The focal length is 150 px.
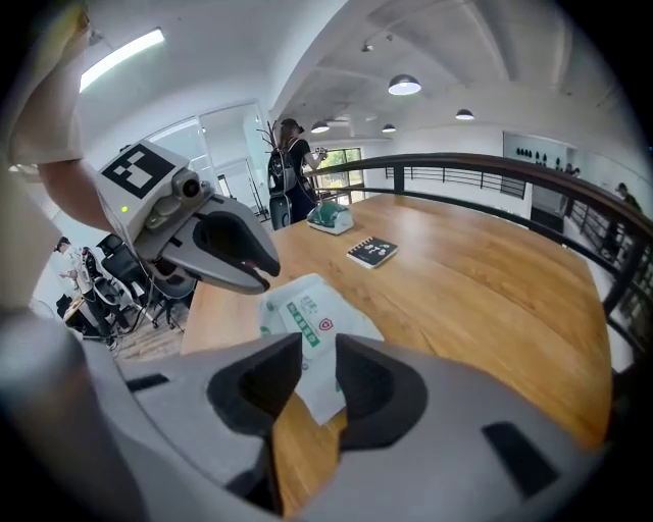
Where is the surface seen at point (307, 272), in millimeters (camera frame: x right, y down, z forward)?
(-33, 32, 323)

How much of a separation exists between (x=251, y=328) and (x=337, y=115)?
650.5 centimetres

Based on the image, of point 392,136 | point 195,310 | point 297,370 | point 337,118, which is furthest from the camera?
point 392,136

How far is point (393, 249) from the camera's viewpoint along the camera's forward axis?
320 mm

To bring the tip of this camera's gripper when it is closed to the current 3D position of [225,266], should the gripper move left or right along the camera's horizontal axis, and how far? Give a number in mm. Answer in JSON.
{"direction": "left", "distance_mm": 75}

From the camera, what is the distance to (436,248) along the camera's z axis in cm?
30.1

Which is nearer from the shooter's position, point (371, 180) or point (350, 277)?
point (350, 277)

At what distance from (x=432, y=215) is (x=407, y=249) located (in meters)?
0.253

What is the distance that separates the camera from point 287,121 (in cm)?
125.9

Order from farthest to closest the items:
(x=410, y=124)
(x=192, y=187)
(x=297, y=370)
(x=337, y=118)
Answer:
(x=410, y=124) → (x=337, y=118) → (x=192, y=187) → (x=297, y=370)

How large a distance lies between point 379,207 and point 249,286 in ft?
1.999

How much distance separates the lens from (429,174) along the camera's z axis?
18.713ft

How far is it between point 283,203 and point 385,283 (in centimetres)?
141.5

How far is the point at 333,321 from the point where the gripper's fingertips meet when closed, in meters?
0.074

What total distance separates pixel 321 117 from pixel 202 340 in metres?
6.461

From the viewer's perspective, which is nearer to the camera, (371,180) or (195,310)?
(195,310)

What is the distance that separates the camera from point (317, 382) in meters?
0.132

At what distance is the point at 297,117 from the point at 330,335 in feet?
20.506

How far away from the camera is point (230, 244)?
0.167 m

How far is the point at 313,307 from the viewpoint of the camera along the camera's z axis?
19.0 cm

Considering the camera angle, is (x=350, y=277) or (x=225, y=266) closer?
(x=225, y=266)

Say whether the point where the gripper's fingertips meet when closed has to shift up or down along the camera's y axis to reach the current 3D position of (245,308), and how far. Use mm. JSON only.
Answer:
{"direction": "down", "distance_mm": 44}

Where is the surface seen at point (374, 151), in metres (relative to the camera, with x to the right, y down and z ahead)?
(2.612, -5.351, 6.601)

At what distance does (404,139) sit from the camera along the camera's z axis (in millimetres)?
5666

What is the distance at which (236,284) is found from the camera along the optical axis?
0.117 metres

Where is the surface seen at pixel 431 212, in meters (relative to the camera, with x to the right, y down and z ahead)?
(0.387, -0.162, 0.472)

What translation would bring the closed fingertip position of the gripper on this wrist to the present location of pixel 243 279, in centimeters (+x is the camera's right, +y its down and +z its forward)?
(-6.0, -3.4, 1.4)
